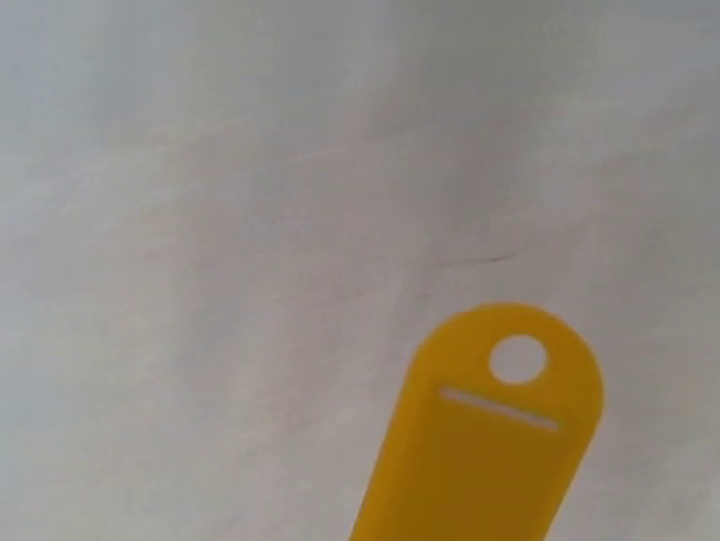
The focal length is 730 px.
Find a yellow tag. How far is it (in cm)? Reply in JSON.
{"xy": [482, 453], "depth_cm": 8.7}
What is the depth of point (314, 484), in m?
0.178
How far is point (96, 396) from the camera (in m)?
0.208
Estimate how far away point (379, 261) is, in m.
0.154
